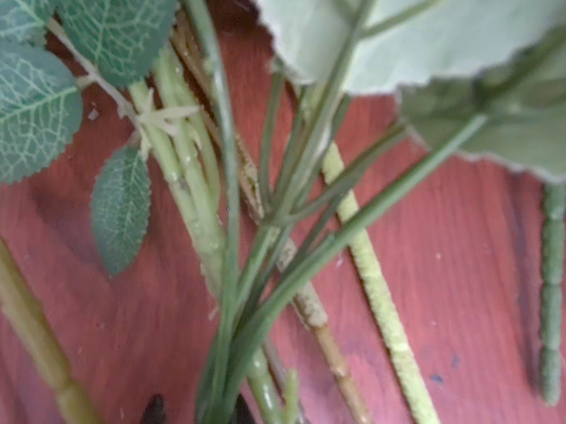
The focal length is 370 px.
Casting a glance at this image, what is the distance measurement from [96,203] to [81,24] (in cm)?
4.1

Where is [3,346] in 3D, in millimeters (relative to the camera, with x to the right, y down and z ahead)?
(-81, 37, 93)

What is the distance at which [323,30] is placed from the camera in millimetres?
63

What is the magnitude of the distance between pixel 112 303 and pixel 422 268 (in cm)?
10.3

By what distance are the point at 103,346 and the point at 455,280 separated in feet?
0.384

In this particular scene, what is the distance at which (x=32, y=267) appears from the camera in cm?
9.8

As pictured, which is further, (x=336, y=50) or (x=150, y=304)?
(x=150, y=304)

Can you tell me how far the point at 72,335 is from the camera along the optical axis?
0.328 ft

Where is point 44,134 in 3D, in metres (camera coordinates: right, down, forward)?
(-0.056, -0.017, 0.076)

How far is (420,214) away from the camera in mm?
141

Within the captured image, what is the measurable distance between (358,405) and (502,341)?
0.055 meters

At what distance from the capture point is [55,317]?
0.099 metres

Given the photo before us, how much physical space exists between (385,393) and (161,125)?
0.104m

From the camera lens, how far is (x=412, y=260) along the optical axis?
0.138 metres

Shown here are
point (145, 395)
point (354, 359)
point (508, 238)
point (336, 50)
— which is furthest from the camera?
point (508, 238)

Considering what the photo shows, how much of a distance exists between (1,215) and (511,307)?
0.556ft

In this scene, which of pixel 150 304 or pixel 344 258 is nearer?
pixel 150 304

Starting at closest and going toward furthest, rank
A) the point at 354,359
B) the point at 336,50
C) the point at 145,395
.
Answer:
1. the point at 336,50
2. the point at 145,395
3. the point at 354,359

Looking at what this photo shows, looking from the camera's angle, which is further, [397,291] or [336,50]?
[397,291]

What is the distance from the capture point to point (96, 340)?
0.102 meters

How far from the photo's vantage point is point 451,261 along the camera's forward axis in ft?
0.467

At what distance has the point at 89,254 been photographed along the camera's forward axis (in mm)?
104

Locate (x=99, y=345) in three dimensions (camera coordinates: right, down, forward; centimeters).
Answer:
(-5.5, 3.8, 10.2)
